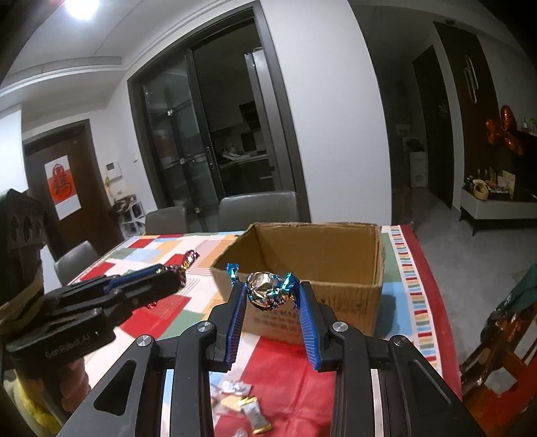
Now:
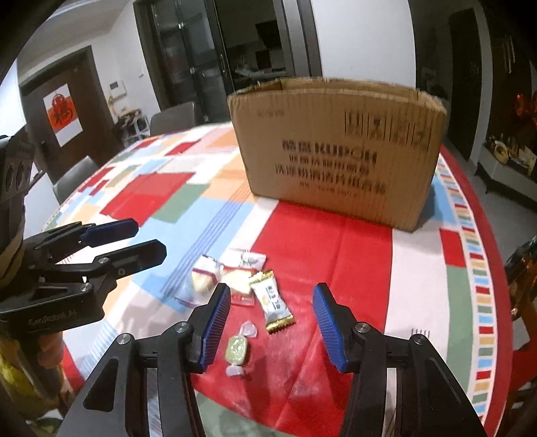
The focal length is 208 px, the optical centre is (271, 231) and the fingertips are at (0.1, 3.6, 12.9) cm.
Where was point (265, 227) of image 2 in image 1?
[250, 361]
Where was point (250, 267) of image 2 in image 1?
[240, 393]
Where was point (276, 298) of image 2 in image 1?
[259, 415]
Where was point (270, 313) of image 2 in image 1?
[255, 423]
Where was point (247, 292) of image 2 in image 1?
[239, 410]
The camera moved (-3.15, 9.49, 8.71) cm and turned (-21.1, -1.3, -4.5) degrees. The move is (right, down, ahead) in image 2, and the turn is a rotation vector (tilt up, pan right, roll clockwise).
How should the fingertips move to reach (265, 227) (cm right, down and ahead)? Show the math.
In image 1: (250, 361)
Lens distortion: too large to triangulate
Depth by eye ≈ 26.1 cm
Right of the camera = (x - centre x) × depth / focal length = (265 - 271) × 26.1 / 208 = -0.8 cm
Down from the camera = (y - centre y) × depth / focal length = (227 - 231) × 26.1 / 208 = -0.5 cm
Offset = (right, down, depth) - fingertips = (-0.8, -0.5, 26.1) - (0.1, 3.6, 12.9) = (-0.9, -4.1, 13.2) cm
Between the fingers? no
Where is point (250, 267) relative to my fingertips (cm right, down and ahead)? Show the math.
In image 1: (240, 393)
Lens distortion: too large to triangulate
Depth by eye ≈ 21.3 cm
Right of the camera = (x - centre x) × depth / focal length = (250 - 271) × 21.3 / 208 = -2.2 cm
Down from the camera = (y - centre y) × depth / focal length = (267 - 231) × 21.3 / 208 = 3.7 cm
Offset = (right, down, depth) - fingertips = (-2.2, 3.7, 21.3) - (0.1, 3.6, 12.9) = (-2.3, 0.1, 8.4) cm
Between the fingers? no
